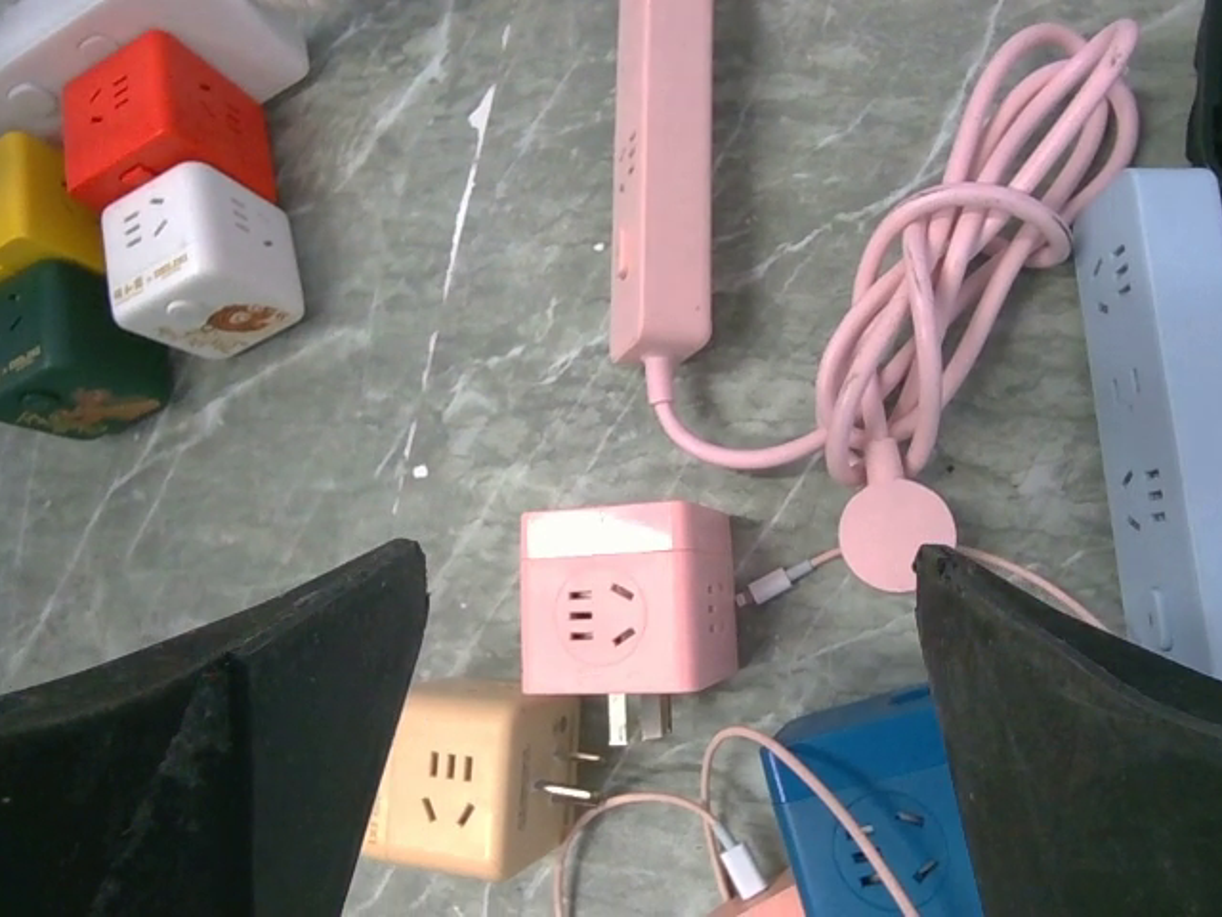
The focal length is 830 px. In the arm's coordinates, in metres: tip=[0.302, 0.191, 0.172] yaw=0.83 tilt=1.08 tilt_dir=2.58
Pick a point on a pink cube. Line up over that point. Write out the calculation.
Pink cube: pixel (623, 597)
Going straight down, the gripper lands at: (821, 582)
Gap right in the image ≈ -0.051 m
Gap up in the image ≈ -0.006 m
Image right, in the arm's axes = (cos(yaw), sin(yaw)) = (cos(0.83), sin(0.83)) = (0.675, 0.738)
Image up, in the arm's axes = (-sin(yaw), cos(yaw)) = (-0.738, 0.675)
Move = gap right × image right + gap up × image up = -0.051 × (0.675, 0.738) + (-0.006) × (-0.738, 0.675) = (-0.030, -0.042) m
Goal = tip + move = (0.302, 0.191) + (-0.030, -0.042) = (0.272, 0.149) m
Length of the move = √((-0.030)² + (-0.042)²) = 0.052 m
Lined up already (within 0.02 m)? 0.052 ≥ 0.02, so no
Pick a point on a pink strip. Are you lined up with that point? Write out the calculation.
Pink strip: pixel (663, 172)
Going straight down, the gripper lands at: (821, 582)
Gap right in the image ≈ -0.042 m
Gap up in the image ≈ 0.139 m
Image right, in the arm's axes = (cos(yaw), sin(yaw)) = (cos(0.83), sin(0.83)) = (0.675, 0.738)
Image up, in the arm's axes = (-sin(yaw), cos(yaw)) = (-0.738, 0.675)
Move = gap right × image right + gap up × image up = -0.042 × (0.675, 0.738) + 0.139 × (-0.738, 0.675) = (-0.131, 0.063) m
Goal = tip + move = (0.302, 0.191) + (-0.131, 0.063) = (0.171, 0.254) m
Length of the move = √((-0.131)² + 0.063²) = 0.145 m
Lined up (within 0.02 m)? 0.145 ≥ 0.02, so no
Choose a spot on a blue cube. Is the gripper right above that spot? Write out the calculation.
Blue cube: pixel (934, 810)
Going straight down, the gripper lands at: (821, 582)
Gap right in the image ≈ 0.040 m
Gap up in the image ≈ -0.064 m
Image right, in the arm's axes = (cos(yaw), sin(yaw)) = (cos(0.83), sin(0.83)) = (0.675, 0.738)
Image up, in the arm's axes = (-sin(yaw), cos(yaw)) = (-0.738, 0.675)
Move = gap right × image right + gap up × image up = 0.040 × (0.675, 0.738) + (-0.064) × (-0.738, 0.675) = (0.074, -0.014) m
Goal = tip + move = (0.302, 0.191) + (0.074, -0.014) = (0.376, 0.177) m
Length of the move = √(0.074² + (-0.014)²) = 0.075 m
Lined up (within 0.02 m)? 0.075 ≥ 0.02, so no
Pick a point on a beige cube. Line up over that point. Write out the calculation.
Beige cube: pixel (468, 776)
Going straight down, the gripper lands at: (821, 582)
Gap right in the image ≈ -0.106 m
Gap up in the image ≈ -0.063 m
Image right, in the arm's axes = (cos(yaw), sin(yaw)) = (cos(0.83), sin(0.83)) = (0.675, 0.738)
Image up, in the arm's axes = (-sin(yaw), cos(yaw)) = (-0.738, 0.675)
Move = gap right × image right + gap up × image up = -0.106 × (0.675, 0.738) + (-0.063) × (-0.738, 0.675) = (-0.025, -0.121) m
Goal = tip + move = (0.302, 0.191) + (-0.025, -0.121) = (0.277, 0.070) m
Length of the move = √((-0.025)² + (-0.121)²) = 0.124 m
Lined up already (within 0.02 m)? 0.124 ≥ 0.02, so no
